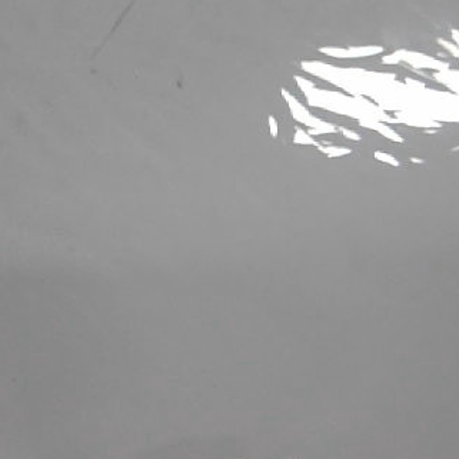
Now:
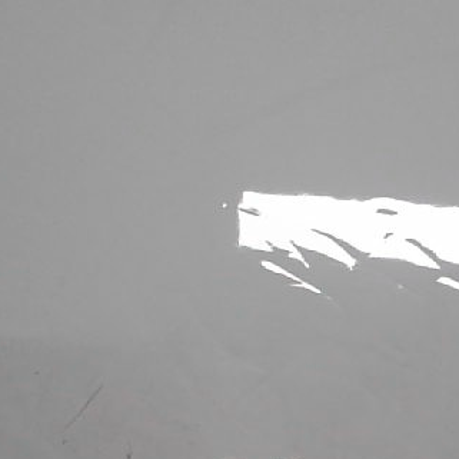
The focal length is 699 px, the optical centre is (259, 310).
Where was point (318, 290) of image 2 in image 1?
out of view
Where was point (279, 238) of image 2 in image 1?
out of view
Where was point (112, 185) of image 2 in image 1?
out of view
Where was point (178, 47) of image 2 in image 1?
out of view
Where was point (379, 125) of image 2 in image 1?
out of view
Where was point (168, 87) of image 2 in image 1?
out of view
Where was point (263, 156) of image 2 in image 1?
out of view
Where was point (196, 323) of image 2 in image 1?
out of view
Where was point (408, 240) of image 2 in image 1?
out of view
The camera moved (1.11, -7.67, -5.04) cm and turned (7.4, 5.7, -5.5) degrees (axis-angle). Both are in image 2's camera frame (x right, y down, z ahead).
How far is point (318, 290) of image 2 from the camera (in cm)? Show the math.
In image 1: out of view, so can't triangulate
Depth ≈ 24.6 cm
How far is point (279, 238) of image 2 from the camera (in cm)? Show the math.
In image 1: out of view, so can't triangulate
Depth ≈ 24.7 cm
